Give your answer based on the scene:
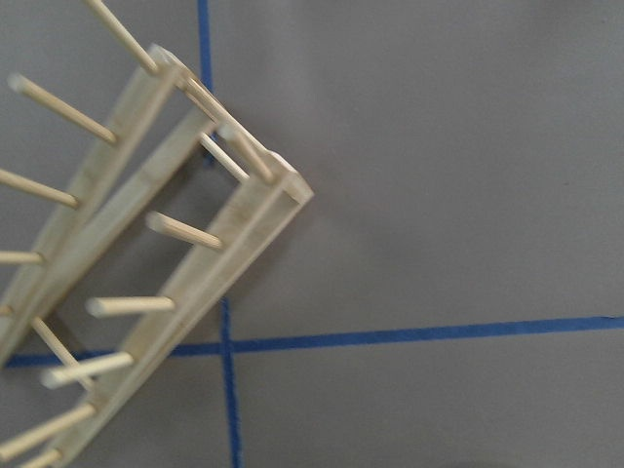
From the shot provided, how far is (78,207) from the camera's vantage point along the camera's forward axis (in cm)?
31.5

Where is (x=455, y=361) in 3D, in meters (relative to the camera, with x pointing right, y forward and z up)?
(0.111, 0.349, -0.097)

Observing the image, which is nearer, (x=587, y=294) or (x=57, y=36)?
(x=587, y=294)

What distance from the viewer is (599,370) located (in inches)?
13.24

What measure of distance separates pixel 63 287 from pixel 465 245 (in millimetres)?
337

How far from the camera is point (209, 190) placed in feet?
1.288

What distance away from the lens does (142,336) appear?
302 millimetres

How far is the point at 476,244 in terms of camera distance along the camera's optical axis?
0.357m

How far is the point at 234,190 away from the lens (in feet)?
1.276

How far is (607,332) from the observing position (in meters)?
0.338

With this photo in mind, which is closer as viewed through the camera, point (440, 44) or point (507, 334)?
point (507, 334)

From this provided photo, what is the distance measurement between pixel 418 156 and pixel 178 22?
25.4 centimetres

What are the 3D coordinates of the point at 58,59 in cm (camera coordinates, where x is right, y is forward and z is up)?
(-24.3, 43.2, 16.9)

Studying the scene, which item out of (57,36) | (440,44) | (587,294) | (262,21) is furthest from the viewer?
(57,36)

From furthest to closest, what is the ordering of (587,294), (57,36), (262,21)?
(57,36), (262,21), (587,294)

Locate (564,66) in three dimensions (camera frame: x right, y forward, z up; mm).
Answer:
(202, 362, 136)

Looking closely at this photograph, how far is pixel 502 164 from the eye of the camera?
360 mm

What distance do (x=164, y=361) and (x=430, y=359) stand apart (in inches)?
8.58

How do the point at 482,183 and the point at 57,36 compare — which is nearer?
the point at 482,183

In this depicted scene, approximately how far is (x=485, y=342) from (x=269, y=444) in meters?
0.187

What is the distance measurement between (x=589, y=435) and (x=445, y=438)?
0.105 m

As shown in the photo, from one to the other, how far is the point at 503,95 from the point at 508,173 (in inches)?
2.54

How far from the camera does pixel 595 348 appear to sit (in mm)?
338
